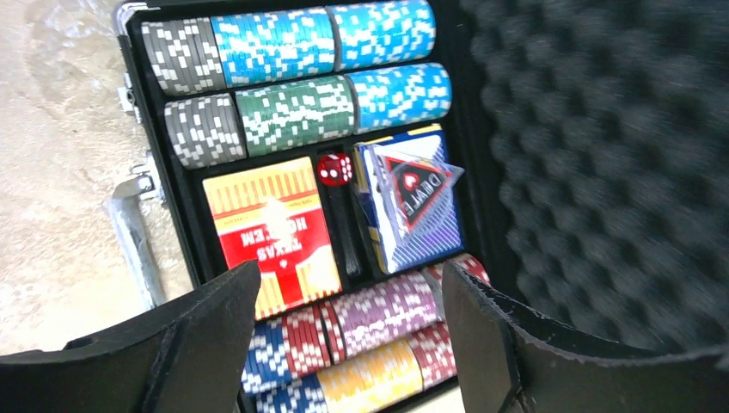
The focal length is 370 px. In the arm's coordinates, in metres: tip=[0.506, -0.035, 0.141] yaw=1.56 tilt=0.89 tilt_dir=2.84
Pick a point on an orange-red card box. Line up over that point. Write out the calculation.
Orange-red card box: at (271, 229)
Where the gripper would land: (307, 247)
Error right in the image ≈ -0.023 m
Error up in the image ≈ 0.012 m
Image right, in the arm's axes = (cos(yaw), sin(yaw)) = (cos(1.56), sin(1.56)) = (0.011, 1.000)
Image up, in the arm's axes = (-sin(yaw), cos(yaw)) = (-1.000, 0.011)
Move = error right × image right + error up × image up = -0.023 × (0.011, 1.000) + 0.012 × (-1.000, 0.011) = (-0.012, -0.023) m
Goal = tip + move = (0.506, -0.035) + (-0.012, -0.023) = (0.494, -0.058) m
Distance to move = √((-0.012)² + (-0.023)²) = 0.026 m
Lined up before moving (within 0.02 m)? 0.026 ≥ 0.02, so no
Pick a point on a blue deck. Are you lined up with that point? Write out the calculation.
Blue deck: at (437, 238)
Where the gripper would land: (307, 247)
Error right in the image ≈ 0.094 m
Error up in the image ≈ 0.003 m
Image right, in the arm's axes = (cos(yaw), sin(yaw)) = (cos(1.56), sin(1.56)) = (0.011, 1.000)
Image up, in the arm's axes = (-sin(yaw), cos(yaw)) = (-1.000, 0.011)
Move = error right × image right + error up × image up = 0.094 × (0.011, 1.000) + 0.003 × (-1.000, 0.011) = (-0.002, 0.094) m
Goal = tip + move = (0.506, -0.035) + (-0.002, 0.094) = (0.504, 0.059) m
Distance to move = √((-0.002)² + 0.094²) = 0.094 m
Lined up (within 0.02 m)? 0.094 ≥ 0.02, so no
